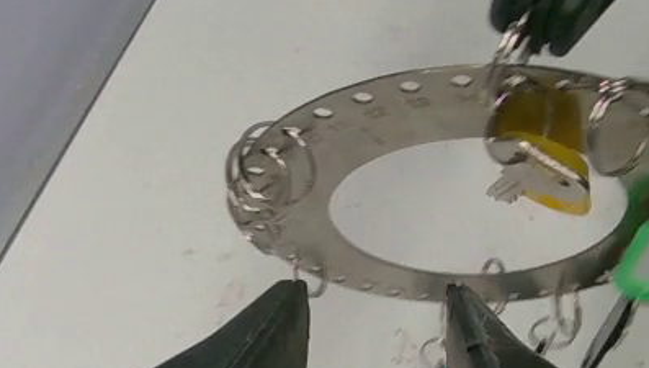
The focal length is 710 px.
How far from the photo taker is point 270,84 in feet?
2.114

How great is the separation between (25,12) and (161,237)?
0.769 feet

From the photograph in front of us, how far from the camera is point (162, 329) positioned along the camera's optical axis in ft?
1.806

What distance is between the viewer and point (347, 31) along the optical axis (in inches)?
25.75

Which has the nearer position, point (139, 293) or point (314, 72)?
point (139, 293)

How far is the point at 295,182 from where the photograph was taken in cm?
18.3

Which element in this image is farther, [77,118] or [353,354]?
[77,118]

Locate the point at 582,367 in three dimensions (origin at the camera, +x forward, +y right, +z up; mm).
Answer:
(459, 175, -124)

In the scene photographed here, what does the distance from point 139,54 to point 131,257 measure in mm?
213

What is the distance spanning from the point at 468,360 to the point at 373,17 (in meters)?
0.585

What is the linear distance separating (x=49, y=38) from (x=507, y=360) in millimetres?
660

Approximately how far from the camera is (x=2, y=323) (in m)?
0.587

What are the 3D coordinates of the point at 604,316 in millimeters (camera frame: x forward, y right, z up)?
(473, 196, -92)

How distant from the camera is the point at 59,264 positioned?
1.977 ft

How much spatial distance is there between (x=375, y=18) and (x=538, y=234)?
0.261 metres

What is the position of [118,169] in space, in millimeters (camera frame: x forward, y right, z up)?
(636, -176, 12)

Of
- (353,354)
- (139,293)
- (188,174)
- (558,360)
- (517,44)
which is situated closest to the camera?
(517,44)

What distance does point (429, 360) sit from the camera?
488 mm

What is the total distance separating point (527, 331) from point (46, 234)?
1.324 feet

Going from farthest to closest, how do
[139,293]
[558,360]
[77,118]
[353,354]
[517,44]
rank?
[77,118] → [139,293] → [353,354] → [558,360] → [517,44]

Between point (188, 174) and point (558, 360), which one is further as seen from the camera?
point (188, 174)

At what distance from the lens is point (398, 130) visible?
16.7 centimetres

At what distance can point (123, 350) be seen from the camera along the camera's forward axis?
54.9cm
